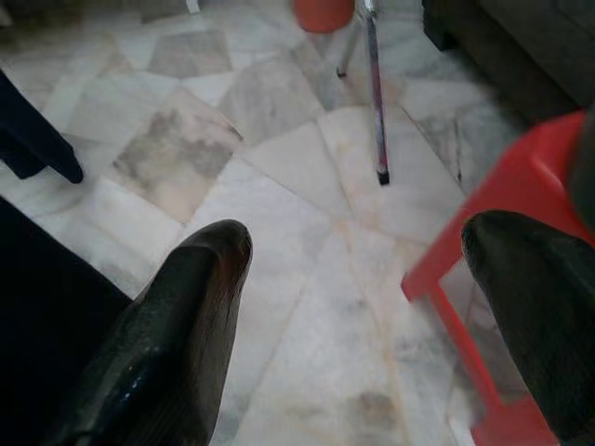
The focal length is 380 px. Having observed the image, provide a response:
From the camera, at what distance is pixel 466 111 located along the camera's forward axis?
0.989 metres

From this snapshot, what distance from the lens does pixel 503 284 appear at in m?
0.083

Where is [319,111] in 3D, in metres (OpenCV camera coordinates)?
(0.055, -0.296, 1.052)

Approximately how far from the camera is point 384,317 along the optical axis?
748 mm

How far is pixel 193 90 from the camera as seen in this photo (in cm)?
116.1

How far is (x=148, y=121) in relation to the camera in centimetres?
111.1

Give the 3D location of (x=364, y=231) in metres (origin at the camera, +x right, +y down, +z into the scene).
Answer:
(0.146, 0.031, 0.848)

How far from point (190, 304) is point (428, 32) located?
1299 millimetres

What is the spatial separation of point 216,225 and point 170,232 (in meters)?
0.849

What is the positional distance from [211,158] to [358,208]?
1.357 ft

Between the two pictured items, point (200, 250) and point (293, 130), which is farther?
point (293, 130)

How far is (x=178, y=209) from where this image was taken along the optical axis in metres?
0.927

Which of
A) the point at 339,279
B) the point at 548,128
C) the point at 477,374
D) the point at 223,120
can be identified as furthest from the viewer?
the point at 223,120

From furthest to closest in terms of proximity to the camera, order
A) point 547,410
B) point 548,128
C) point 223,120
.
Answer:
point 223,120, point 548,128, point 547,410

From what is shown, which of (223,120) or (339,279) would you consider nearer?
(339,279)

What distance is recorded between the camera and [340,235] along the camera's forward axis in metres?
0.848

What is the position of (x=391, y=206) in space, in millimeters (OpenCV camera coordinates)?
(213, -26, 871)

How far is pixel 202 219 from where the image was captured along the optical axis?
90.4 cm

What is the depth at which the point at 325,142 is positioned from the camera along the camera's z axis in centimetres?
99.0

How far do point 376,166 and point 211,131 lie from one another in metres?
0.468

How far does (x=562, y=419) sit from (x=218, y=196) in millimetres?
909

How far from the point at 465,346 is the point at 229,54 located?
110.0cm

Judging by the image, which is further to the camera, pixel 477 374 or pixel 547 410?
pixel 477 374
